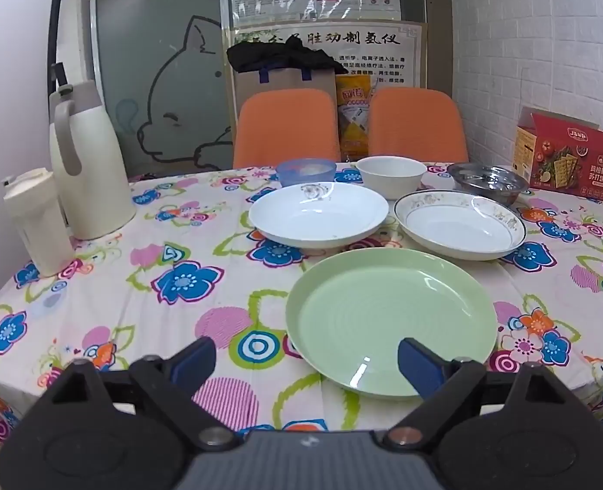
Compute the norm of the vector from the small white bottle at pixel (38, 222) to the table at pixel (138, 252).
=> Approximately 15.9cm
Which would the camera see as farther away: the table at pixel (138, 252) or pixel (110, 54)?
=> Pixel (110, 54)
For this photo, is pixel (229, 303) or the white plate at pixel (320, 213) closer to the camera?
=> Pixel (229, 303)
Camera-to-blue bowl at pixel (306, 171) range?
=> Approximately 52.9cm
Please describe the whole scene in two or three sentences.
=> A table covered with a colorful floral cloth holds several plates and bowls, with a white jug and a smaller white container on the left. Two orange chair backs stand behind the table, and a red box sits on the right. A black gripper with blue pads reaches in from the bottom.
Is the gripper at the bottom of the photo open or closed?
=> It is open.
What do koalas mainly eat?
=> Eucalyptus leaves
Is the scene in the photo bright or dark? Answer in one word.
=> Bright
